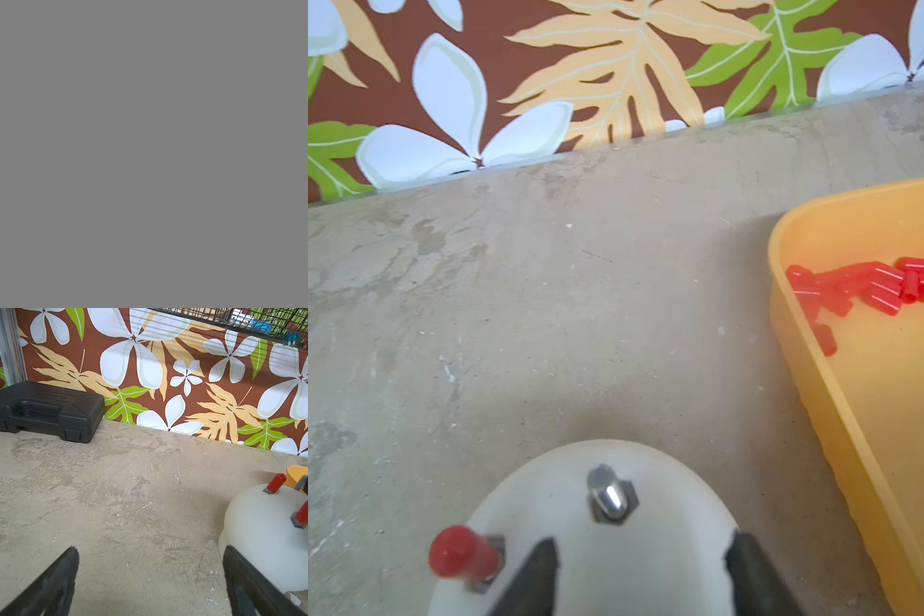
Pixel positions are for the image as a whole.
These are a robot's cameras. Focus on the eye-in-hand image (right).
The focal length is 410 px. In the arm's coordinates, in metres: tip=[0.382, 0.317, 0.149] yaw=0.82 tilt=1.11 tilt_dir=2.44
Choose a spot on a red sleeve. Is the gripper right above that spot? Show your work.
Red sleeve: at (460, 556)
Going straight down, the gripper lands at: (670, 611)
Error right in the picture ≈ -0.045 m
Error up in the picture ≈ 0.001 m
Picture right, in the arm's axes = (cos(yaw), sin(yaw)) = (cos(0.82), sin(0.82)) = (0.682, 0.731)
Picture up, in the arm's axes = (-sin(yaw), cos(yaw)) = (-0.731, 0.682)
Move = error right * picture right + error up * picture up = -0.045 * (0.682, 0.731) + 0.001 * (-0.731, 0.682) = (-0.031, -0.032) m
Goal = tip + move = (0.382, 0.317) + (-0.031, -0.032) = (0.351, 0.285) m
Length of the move = sqrt((-0.031)^2 + (-0.032)^2) = 0.045 m
Lined up (within 0.02 m)? 0.045 >= 0.02, so no
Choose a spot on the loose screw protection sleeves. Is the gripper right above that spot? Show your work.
Loose screw protection sleeves: at (879, 284)
Going straight down, the gripper lands at: (670, 611)
Error right in the picture ≈ 0.153 m
Error up in the picture ≈ 0.178 m
Picture right, in the arm's axes = (cos(yaw), sin(yaw)) = (cos(0.82), sin(0.82)) = (0.682, 0.731)
Picture up, in the arm's axes = (-sin(yaw), cos(yaw)) = (-0.731, 0.682)
Move = error right * picture right + error up * picture up = 0.153 * (0.682, 0.731) + 0.178 * (-0.731, 0.682) = (-0.026, 0.233) m
Goal = tip + move = (0.382, 0.317) + (-0.026, 0.233) = (0.356, 0.550) m
Length of the move = sqrt((-0.026)^2 + 0.233^2) = 0.234 m
Lined up (within 0.02 m)? 0.234 >= 0.02, so no
